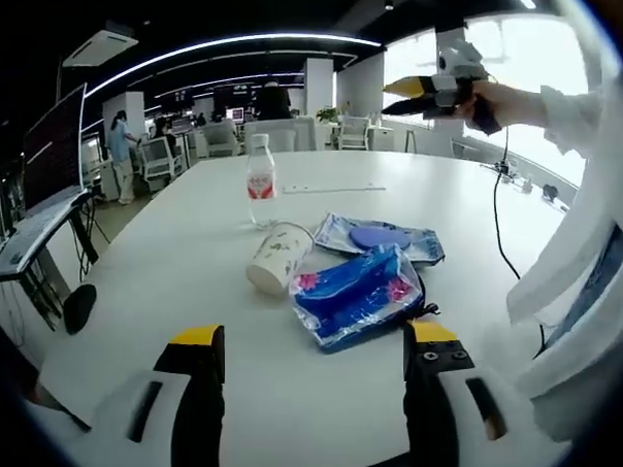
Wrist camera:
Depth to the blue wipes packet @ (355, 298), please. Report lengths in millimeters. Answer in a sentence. From the lens, the blue wipes packet @ (355, 298) is about 231 mm away.
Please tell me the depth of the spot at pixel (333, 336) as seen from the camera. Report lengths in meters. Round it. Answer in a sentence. The estimated depth of the spot at pixel (333, 336) from the camera is 0.20 m.
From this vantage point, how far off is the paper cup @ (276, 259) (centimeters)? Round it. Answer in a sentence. The camera sees the paper cup @ (276, 259) at a depth of 25 cm.
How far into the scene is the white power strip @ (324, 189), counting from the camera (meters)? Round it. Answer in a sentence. The white power strip @ (324, 189) is at a depth of 0.59 m.
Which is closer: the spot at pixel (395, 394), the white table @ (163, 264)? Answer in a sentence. Comparing how far the spot at pixel (395, 394) and the white table @ (163, 264) are from the camera, the nearer is the spot at pixel (395, 394).
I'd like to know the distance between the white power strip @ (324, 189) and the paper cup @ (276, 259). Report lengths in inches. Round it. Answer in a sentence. The white power strip @ (324, 189) and the paper cup @ (276, 259) are 15 in apart.
